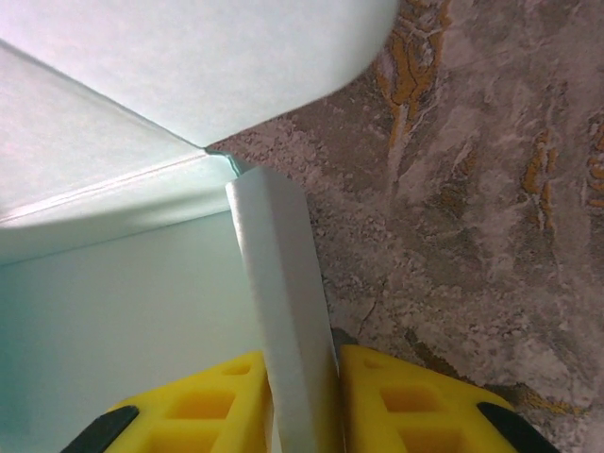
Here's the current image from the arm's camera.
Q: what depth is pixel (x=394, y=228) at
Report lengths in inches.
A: About 3.7 inches
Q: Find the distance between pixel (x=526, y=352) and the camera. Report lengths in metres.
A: About 0.083 metres
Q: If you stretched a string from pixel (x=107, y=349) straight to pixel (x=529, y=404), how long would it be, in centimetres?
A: About 13.3 centimetres
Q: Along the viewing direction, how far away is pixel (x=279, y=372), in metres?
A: About 0.068 metres
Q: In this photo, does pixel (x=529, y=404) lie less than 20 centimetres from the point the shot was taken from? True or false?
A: True
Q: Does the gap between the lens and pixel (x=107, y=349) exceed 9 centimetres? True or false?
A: True
